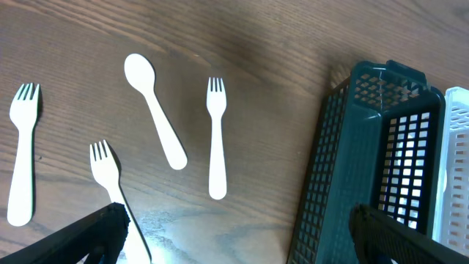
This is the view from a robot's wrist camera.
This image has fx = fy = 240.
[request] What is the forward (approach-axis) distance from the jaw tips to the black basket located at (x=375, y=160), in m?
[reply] Along the gripper's pointing direction, the black basket located at (x=375, y=160) lies ahead of the fingertips by 0.225 m.
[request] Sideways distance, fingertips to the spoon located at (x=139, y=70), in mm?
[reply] Taken left-right from the claw, the spoon located at (x=139, y=70) is located 125 mm left.
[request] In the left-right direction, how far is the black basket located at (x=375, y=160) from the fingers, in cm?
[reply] With respect to the gripper tips, the lateral displacement of the black basket located at (x=375, y=160) is 20.5 cm right.
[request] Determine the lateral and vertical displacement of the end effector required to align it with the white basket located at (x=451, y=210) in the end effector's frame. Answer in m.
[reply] In the end effector's frame, pointing the fingers straight at the white basket located at (x=451, y=210) calls for a shift of 0.321 m right and 0.186 m down.
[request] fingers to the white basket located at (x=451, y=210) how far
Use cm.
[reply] Measured from the fingertips, the white basket located at (x=451, y=210) is 42.0 cm away.
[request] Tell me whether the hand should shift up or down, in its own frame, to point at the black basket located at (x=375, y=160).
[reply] In the gripper frame, pointing straight at the black basket located at (x=375, y=160) requires the gripper to move down.
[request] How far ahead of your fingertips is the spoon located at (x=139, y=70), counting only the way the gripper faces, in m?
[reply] The fingertips would draw level with the spoon located at (x=139, y=70) after a forward move of 0.239 m.
